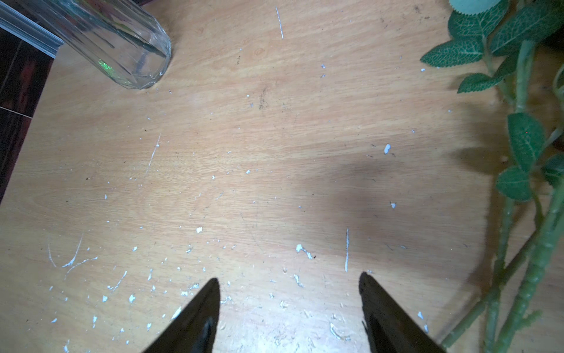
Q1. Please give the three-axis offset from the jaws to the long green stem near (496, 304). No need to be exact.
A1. Right: 13 centimeters, down: 4 centimeters and forward: 2 centimeters.

